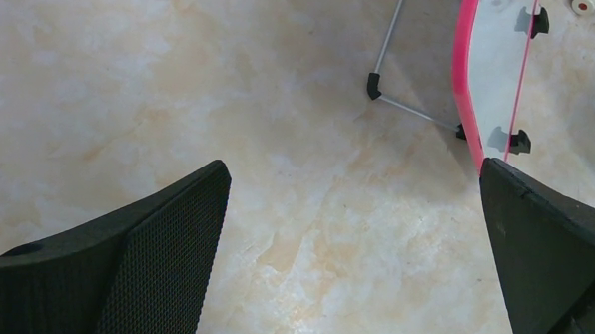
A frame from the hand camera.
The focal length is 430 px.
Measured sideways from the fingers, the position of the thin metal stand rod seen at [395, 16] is 41 millimeters right.
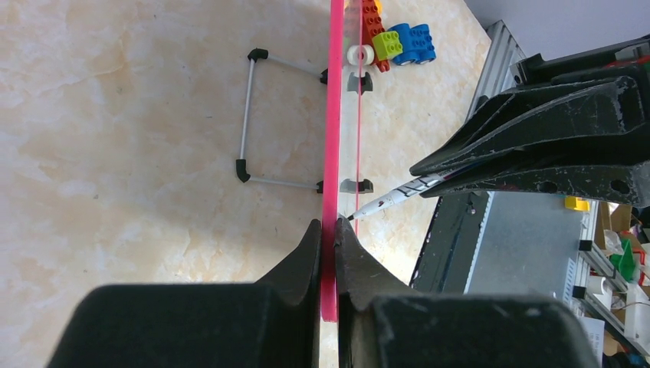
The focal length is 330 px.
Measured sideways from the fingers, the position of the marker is 60 millimeters right.
